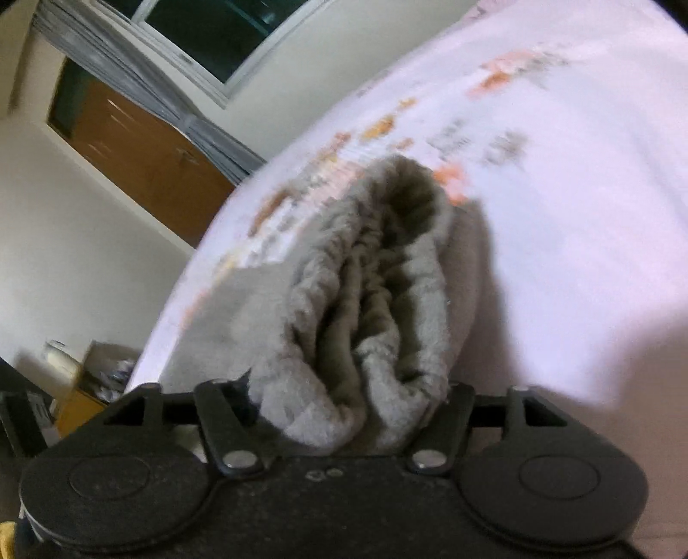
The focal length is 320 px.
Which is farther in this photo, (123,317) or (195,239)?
(195,239)

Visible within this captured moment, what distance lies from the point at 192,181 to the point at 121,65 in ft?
3.472

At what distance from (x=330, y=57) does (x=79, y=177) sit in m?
2.247

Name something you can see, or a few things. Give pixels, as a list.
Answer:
- gathered elastic waistband (366, 301)

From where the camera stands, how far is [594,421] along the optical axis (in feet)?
0.297

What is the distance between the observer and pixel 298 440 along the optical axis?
7.4cm

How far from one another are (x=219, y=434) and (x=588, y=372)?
141 mm

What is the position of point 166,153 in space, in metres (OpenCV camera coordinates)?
(-1.233, -1.007, 1.916)

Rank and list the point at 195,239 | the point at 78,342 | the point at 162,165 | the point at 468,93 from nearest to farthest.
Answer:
the point at 468,93 → the point at 78,342 → the point at 162,165 → the point at 195,239

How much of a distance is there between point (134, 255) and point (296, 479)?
276.9 cm

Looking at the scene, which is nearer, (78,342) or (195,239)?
(78,342)

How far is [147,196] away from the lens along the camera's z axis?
7.308 feet

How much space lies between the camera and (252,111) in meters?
1.693

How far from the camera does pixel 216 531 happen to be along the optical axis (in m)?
0.037

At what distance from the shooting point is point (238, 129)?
5.858ft

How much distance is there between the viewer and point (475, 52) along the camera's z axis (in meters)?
0.385

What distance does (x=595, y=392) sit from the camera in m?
0.096

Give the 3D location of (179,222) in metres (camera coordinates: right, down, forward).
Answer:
(-1.328, -0.595, 2.417)
